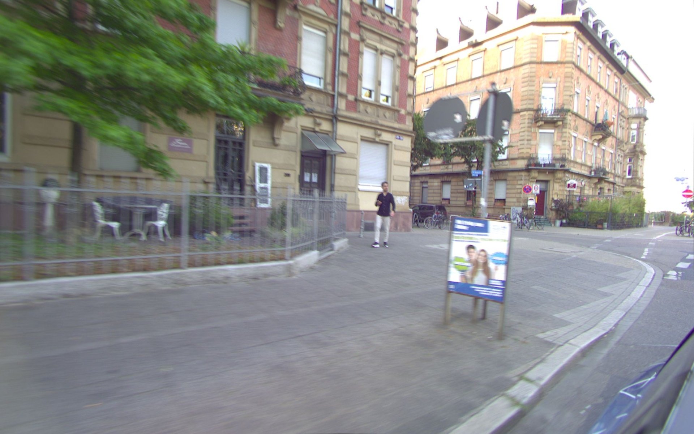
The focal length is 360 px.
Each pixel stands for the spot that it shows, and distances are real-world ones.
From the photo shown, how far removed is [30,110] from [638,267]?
1275 cm

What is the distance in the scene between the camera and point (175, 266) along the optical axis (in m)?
5.07

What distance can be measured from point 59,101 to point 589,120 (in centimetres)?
3697

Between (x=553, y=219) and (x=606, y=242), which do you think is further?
(x=553, y=219)

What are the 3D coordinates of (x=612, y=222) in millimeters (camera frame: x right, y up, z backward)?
(19638, -665, -26106)

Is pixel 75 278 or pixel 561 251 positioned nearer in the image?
pixel 75 278

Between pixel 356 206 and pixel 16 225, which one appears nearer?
pixel 16 225

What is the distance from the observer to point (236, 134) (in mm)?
11572

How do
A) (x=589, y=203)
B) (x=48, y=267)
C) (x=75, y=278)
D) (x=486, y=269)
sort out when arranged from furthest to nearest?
(x=589, y=203)
(x=486, y=269)
(x=48, y=267)
(x=75, y=278)

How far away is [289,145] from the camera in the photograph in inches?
490

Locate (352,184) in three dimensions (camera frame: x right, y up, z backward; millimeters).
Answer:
(392, 1052, -13933)

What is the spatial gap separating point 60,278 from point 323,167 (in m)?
10.0

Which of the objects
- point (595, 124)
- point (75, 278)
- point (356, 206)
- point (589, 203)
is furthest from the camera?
point (595, 124)

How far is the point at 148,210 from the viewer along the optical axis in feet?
29.3

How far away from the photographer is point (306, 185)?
13.2 metres

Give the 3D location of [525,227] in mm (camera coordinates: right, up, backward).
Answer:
(12585, -958, -24702)

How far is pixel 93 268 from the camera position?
4.69 m

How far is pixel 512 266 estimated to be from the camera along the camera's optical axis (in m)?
7.92

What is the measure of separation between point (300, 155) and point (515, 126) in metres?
23.2

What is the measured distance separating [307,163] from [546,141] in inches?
929

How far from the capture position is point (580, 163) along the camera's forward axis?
99.4 ft

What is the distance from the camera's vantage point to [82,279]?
423cm

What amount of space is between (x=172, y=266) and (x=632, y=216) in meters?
35.5
